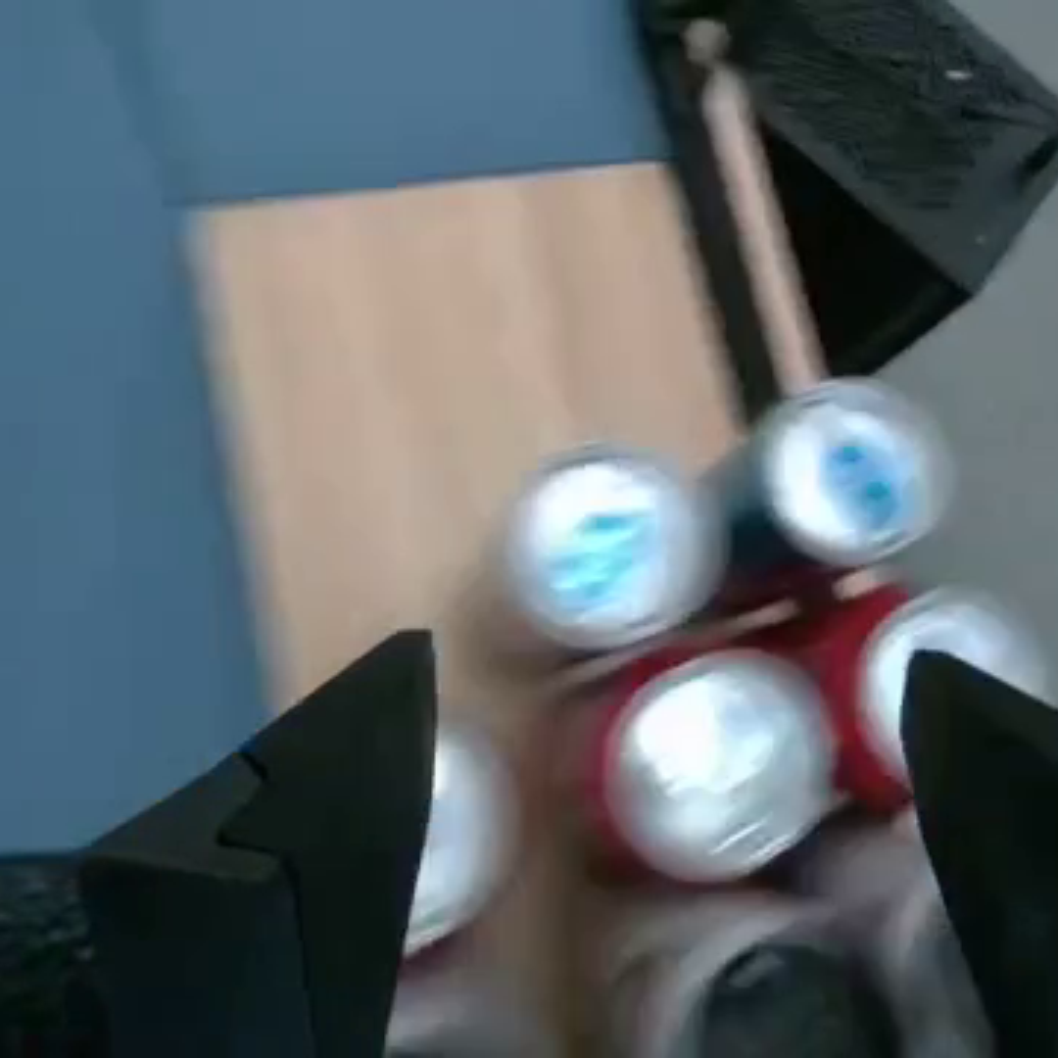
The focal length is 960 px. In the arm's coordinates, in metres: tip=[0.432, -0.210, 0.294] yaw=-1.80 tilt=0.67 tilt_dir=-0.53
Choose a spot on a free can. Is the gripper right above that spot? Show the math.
Free can: pixel (606, 562)
Spot straight below the gripper: (444, 777)
Error right in the image ≈ 0.023 m
Error up in the image ≈ 0.048 m
Image right, in the arm's axes = (cos(yaw), sin(yaw)) = (cos(-1.80), sin(-1.80)) = (-0.227, -0.974)
Image up, in the arm's axes = (-sin(yaw), cos(yaw)) = (0.974, -0.227)
Move = error right · image right + error up · image up = 0.023 · (-0.227, -0.974) + 0.048 · (0.974, -0.227) = (0.042, -0.033) m
New position = tip + move = (0.432, -0.210) + (0.042, -0.033) = (0.474, -0.243) m
Distance to move = √(0.042² + (-0.033)²) = 0.053 m
Lined up (within 0.02 m)? 0.053 ≥ 0.02, so no
